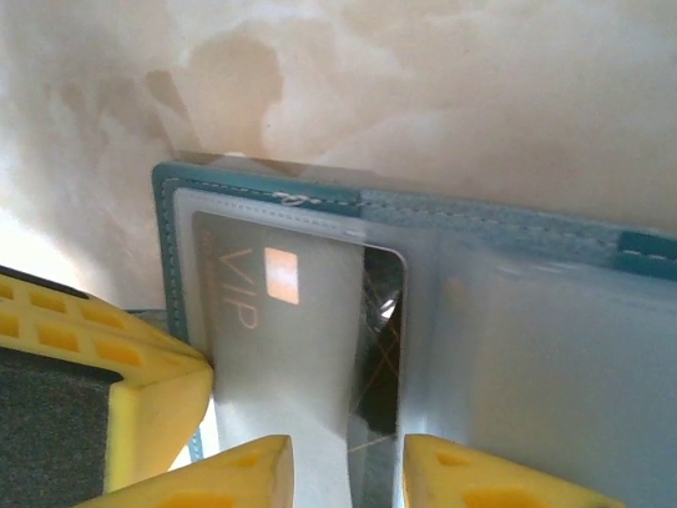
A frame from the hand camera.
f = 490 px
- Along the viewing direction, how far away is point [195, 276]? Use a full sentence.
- Seen from the camera, point [195, 276] lies at a depth of 0.117 m.
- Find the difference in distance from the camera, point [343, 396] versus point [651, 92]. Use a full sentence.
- From the camera, point [343, 396] is more distant than point [651, 92] by 0.035 m.
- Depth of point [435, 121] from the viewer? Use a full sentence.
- The z-distance from the camera to point [435, 121] is 0.082 m.
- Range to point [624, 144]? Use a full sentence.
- In this image, the depth of point [624, 144] is roughly 0.068 m.
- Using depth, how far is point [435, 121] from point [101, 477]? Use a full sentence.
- The straight-line distance between point [435, 121] and point [101, 477] is 0.088 m.
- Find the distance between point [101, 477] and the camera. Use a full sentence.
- The depth of point [101, 477] is 0.089 m.
